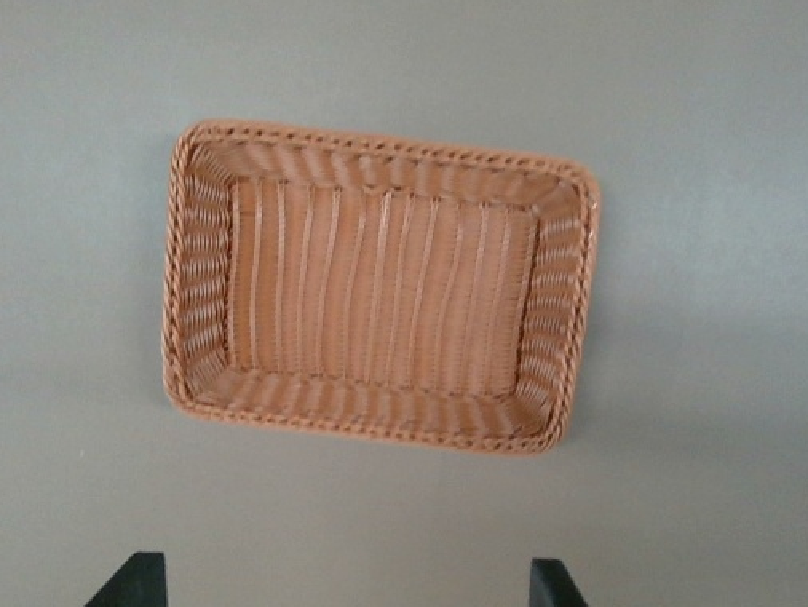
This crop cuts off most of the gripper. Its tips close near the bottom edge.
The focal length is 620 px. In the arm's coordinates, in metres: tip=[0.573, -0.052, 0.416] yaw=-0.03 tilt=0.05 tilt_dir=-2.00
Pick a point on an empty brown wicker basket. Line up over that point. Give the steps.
Empty brown wicker basket: pixel (173, 291)
Spot straight below the gripper: (386, 363)
Offset right in the image ≈ -0.174 m
Offset up in the image ≈ 0.072 m
Image right, in the arm's axes = (cos(yaw), sin(yaw)) = (cos(-0.03), sin(-0.03)) = (1.000, -0.030)
Image up, in the arm's axes = (-sin(yaw), cos(yaw)) = (0.030, 1.000)
Move = offset right × image right + offset up × image up = -0.174 × (1.000, -0.030) + 0.072 × (0.030, 1.000) = (-0.172, 0.077) m
Goal = tip + move = (0.573, -0.052) + (-0.172, 0.077) = (0.401, 0.025) m
Distance to move = √((-0.172)² + 0.077²) = 0.188 m
Already lined up (within 0.02 m)? 0.188 ≥ 0.02, so no
